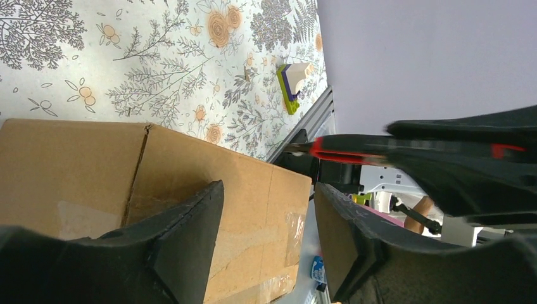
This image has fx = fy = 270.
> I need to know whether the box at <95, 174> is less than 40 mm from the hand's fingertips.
nope
